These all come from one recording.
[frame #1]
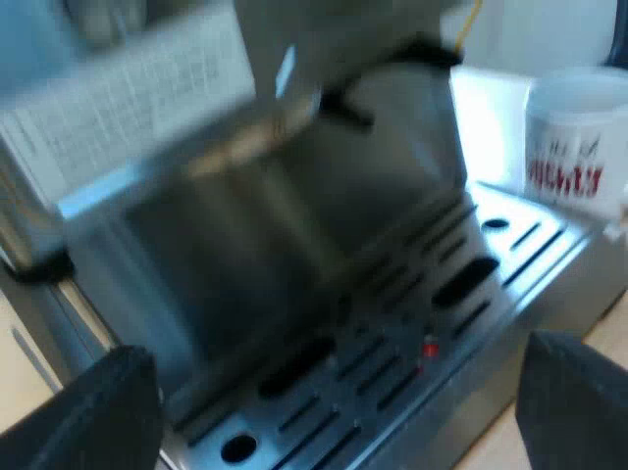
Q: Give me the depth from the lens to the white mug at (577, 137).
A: Depth: 420 mm.
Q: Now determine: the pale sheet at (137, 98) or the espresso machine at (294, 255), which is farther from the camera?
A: It would be the espresso machine.
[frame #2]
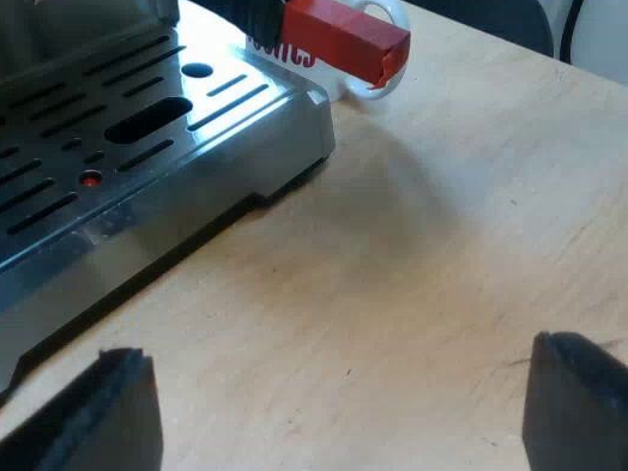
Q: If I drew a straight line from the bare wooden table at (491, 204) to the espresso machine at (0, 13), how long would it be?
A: It's about 299 mm.
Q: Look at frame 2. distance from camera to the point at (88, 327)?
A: Roughly 349 mm from the viewpoint.
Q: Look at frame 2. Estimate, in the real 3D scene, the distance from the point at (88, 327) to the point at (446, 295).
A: Roughly 185 mm in a straight line.
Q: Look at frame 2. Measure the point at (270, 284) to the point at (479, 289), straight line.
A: 116 mm
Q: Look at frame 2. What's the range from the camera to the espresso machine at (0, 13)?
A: Close to 372 mm.
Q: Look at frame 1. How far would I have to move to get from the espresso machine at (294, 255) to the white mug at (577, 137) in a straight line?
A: Close to 218 mm.
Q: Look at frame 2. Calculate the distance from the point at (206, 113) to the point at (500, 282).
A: Straight line: 187 mm.
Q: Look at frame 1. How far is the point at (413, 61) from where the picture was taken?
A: The camera is 307 mm from the point at (413, 61).
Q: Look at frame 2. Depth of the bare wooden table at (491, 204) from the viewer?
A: 459 mm.
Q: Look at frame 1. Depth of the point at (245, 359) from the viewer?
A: That's 355 mm.
